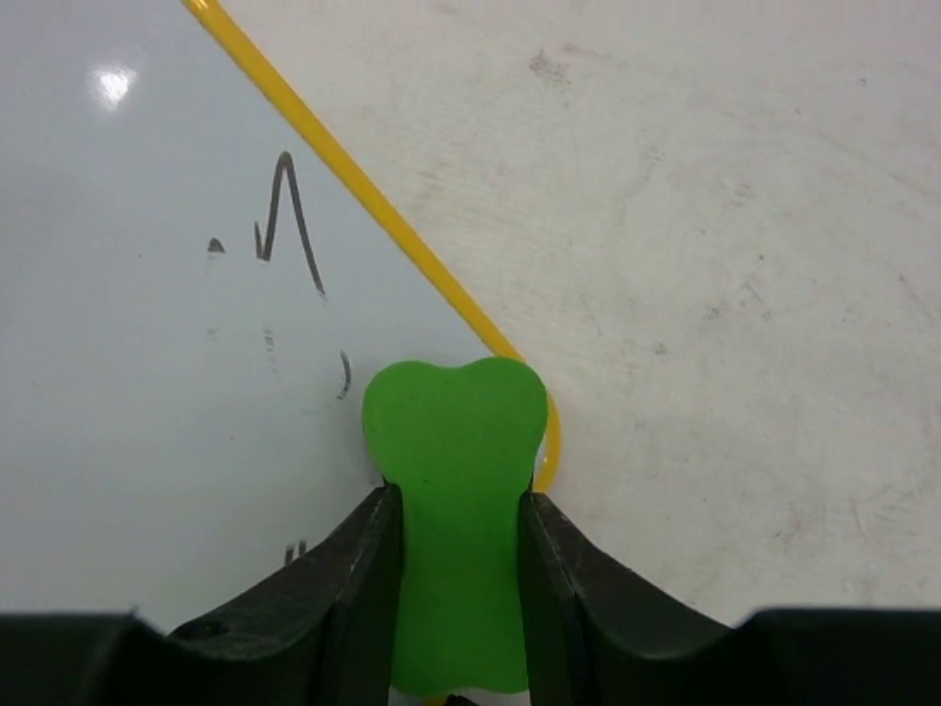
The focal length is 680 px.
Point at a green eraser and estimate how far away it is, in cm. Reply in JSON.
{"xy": [451, 519], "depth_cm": 14.2}
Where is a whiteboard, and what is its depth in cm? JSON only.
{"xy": [105, 381], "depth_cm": 21.2}
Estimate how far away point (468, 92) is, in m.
0.268
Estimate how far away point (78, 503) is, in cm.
19.9
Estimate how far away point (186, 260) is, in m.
0.230
